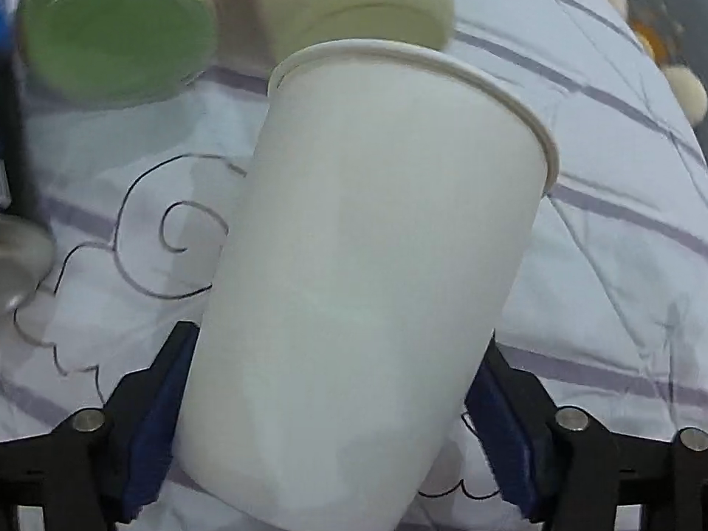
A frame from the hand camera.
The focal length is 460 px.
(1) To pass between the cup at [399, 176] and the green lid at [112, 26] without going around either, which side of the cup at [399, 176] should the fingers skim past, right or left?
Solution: left
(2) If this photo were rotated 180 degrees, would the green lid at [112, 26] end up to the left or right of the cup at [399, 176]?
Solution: right
